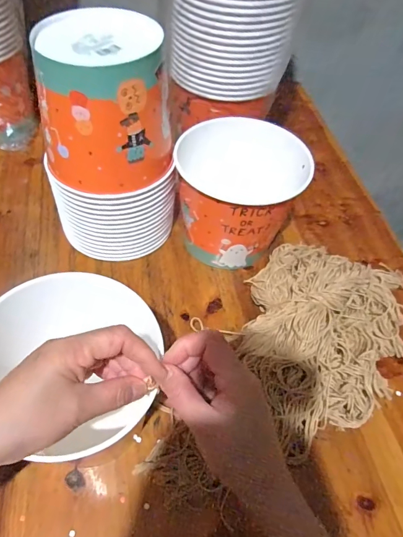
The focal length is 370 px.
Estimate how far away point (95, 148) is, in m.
0.393
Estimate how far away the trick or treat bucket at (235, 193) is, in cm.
49.2
